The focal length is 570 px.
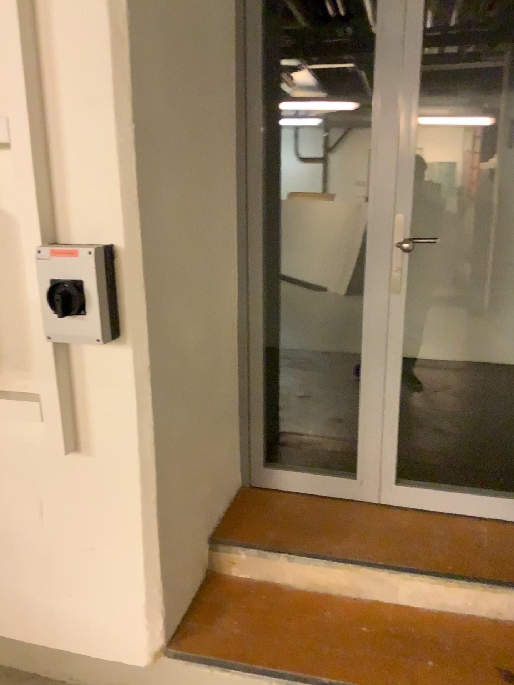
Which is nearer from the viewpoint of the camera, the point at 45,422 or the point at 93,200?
the point at 93,200

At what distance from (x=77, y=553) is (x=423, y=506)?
4.27 feet

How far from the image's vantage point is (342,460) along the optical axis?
266 cm

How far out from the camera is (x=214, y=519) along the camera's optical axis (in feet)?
7.08

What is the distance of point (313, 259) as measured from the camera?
168 inches

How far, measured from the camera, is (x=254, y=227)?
87.8 inches

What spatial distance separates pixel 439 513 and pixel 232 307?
1.14 metres

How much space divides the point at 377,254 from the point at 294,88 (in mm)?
2492

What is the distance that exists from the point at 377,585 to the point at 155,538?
2.65 ft

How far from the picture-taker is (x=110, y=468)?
159 centimetres

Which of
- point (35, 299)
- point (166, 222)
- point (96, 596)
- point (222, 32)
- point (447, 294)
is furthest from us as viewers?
point (447, 294)

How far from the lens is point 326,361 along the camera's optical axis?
4.10 meters

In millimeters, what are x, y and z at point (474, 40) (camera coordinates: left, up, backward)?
(-1423, 1926, -3707)

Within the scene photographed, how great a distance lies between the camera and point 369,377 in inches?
86.3

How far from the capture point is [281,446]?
9.32 ft

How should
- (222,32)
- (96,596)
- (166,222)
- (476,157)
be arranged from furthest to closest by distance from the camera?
(476,157)
(222,32)
(96,596)
(166,222)

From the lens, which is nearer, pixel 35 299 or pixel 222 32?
pixel 35 299

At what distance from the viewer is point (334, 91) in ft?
13.0

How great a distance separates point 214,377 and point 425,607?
41.5 inches

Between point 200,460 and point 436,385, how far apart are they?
2.35 m

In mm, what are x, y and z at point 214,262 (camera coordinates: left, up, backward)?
(146, 255, -1992)

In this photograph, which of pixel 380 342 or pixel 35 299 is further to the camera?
pixel 380 342

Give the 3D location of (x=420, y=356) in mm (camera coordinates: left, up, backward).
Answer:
(-1257, -160, -4340)
